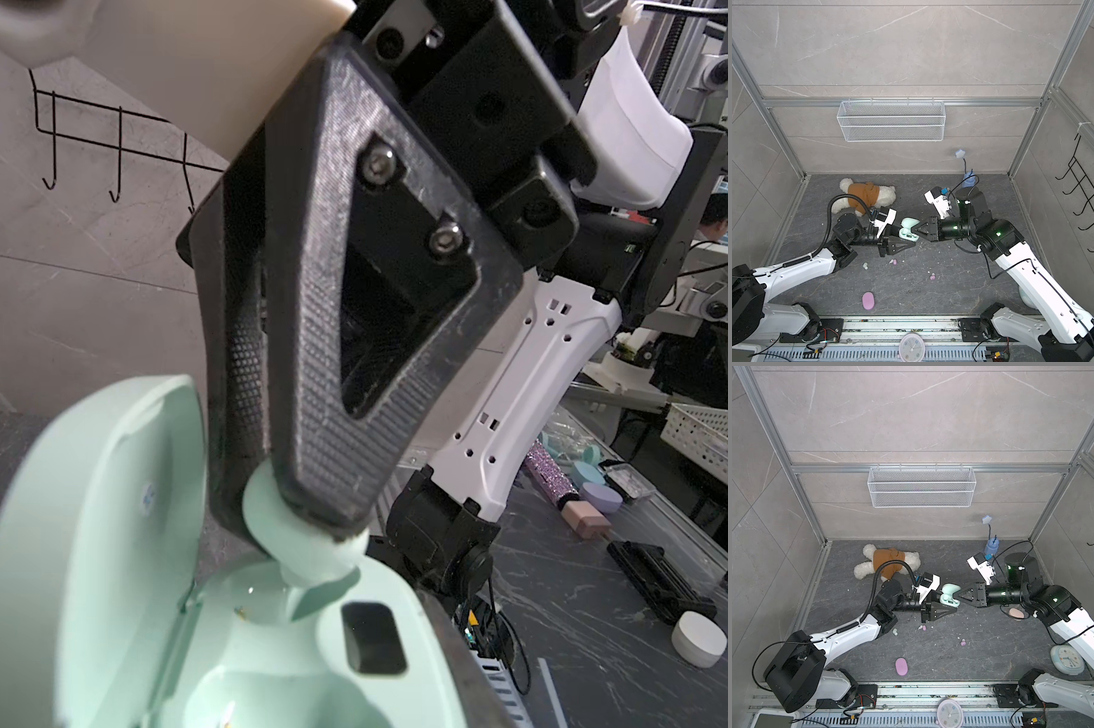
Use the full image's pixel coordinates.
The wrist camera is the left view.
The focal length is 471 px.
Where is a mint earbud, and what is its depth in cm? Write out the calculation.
Position in the image: (311, 557)
Opposite edges: (243, 497), (349, 572)
Apparent size = √((349 − 243)² + (572 − 497)²) = 130 px
Real size ≈ 2.0 cm
Depth = focal length × real size / apparent size = 471 × 2.0 / 130 = 7.2 cm
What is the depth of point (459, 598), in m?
0.39
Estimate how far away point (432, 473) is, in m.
0.41
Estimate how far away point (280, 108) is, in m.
0.09
